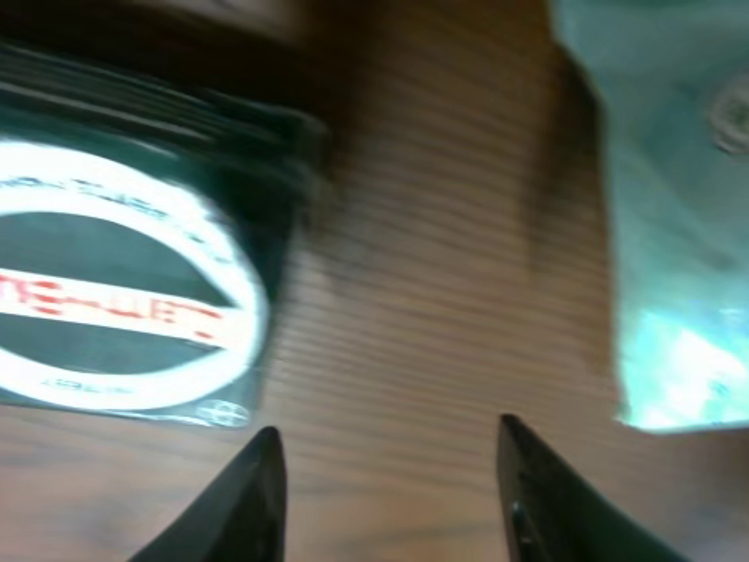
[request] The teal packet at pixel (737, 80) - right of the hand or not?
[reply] Yes
